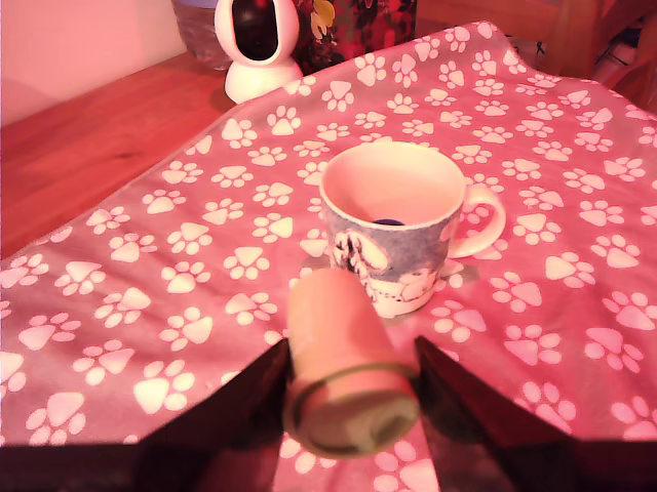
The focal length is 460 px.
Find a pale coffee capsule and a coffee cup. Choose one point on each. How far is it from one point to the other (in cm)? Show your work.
Pale coffee capsule: pixel (344, 364), depth ≈ 9.4 cm
Coffee cup: pixel (395, 231), depth ≈ 23.6 cm
Difference in the image plane ≈ 4.5 cm
Depth difference = 23.6 - 9.4 = 14.2 cm
Total distance = sqrt(difference in the image plane^2 + depth difference^2) = sqrt(4.5^2 + 14.2^2) = 14.9 cm
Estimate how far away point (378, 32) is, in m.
0.467
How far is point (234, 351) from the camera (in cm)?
27.2
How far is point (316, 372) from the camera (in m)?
0.095
